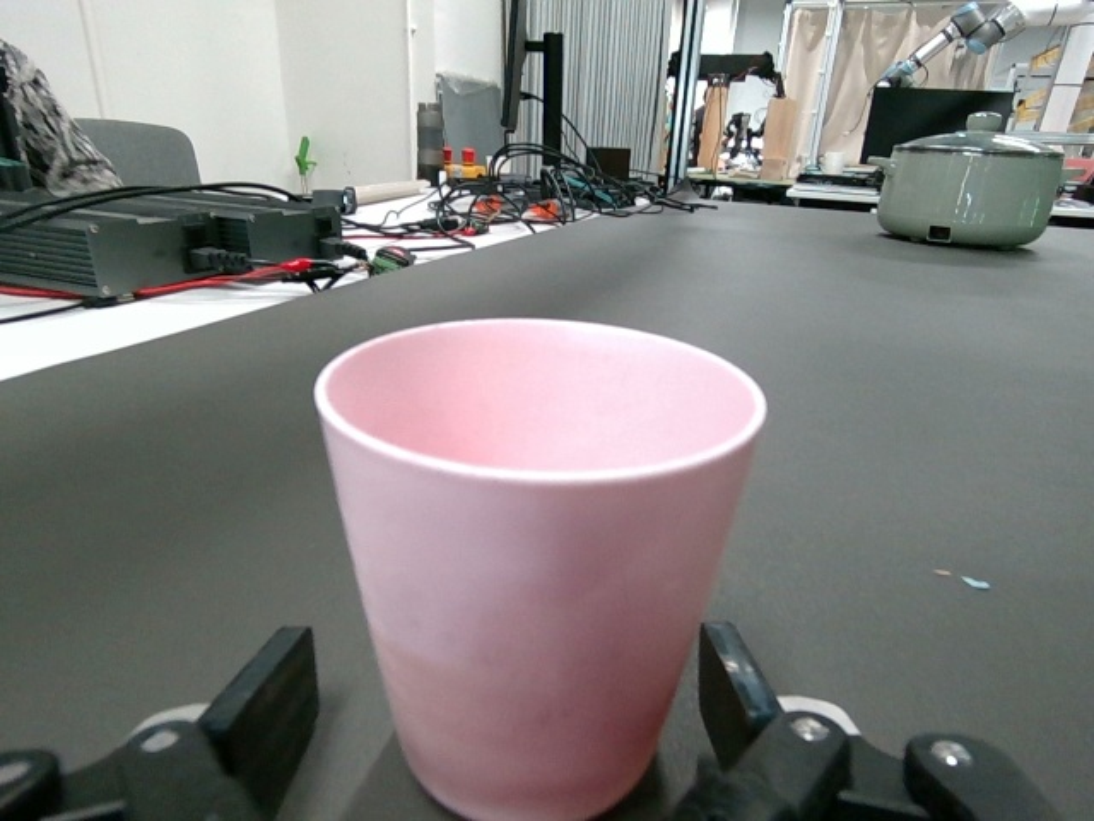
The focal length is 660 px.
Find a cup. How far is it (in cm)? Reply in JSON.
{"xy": [549, 611], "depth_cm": 9.0}
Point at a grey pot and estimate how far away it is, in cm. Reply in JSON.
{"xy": [978, 187], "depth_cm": 95.6}
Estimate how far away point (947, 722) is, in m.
0.152
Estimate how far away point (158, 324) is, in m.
0.448
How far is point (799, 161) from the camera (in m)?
3.012
